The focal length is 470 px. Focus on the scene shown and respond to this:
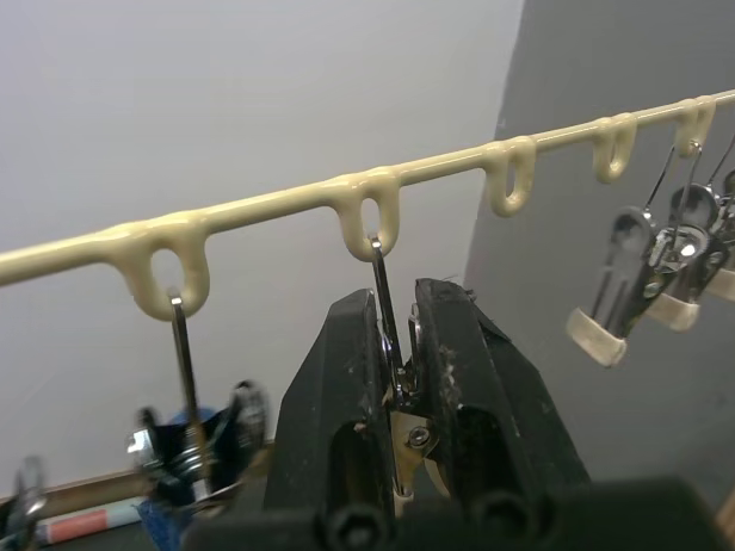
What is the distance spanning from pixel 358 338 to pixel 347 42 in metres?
0.677

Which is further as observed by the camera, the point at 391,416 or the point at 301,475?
the point at 391,416

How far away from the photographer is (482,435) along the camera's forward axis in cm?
6.4

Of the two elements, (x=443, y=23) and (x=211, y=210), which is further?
(x=443, y=23)

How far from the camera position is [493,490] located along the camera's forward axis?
6.2 cm

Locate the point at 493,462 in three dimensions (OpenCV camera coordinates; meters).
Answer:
(0.017, 0.025, 0.062)

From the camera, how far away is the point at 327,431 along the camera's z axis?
65mm

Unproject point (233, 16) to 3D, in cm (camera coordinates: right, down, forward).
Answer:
(-17.2, -33.3, 60.1)

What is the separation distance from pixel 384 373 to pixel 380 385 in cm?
1.6

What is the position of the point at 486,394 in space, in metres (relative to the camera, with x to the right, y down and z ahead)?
(0.017, 0.017, 0.066)

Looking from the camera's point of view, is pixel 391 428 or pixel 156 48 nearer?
pixel 391 428

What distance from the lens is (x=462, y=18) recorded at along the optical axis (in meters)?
0.709

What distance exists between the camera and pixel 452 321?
8.1 centimetres

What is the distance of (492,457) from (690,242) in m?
0.138

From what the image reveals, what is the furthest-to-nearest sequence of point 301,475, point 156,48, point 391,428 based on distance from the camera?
point 156,48 → point 391,428 → point 301,475

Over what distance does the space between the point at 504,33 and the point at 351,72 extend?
0.260 meters

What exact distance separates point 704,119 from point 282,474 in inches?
8.05

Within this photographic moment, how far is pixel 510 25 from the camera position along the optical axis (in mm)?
742

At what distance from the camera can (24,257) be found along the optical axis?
9.1cm

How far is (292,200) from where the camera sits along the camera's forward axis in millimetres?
107

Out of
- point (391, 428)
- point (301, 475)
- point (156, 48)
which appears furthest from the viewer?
point (156, 48)

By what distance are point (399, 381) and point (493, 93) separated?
0.796 metres

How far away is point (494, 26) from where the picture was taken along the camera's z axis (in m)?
0.733
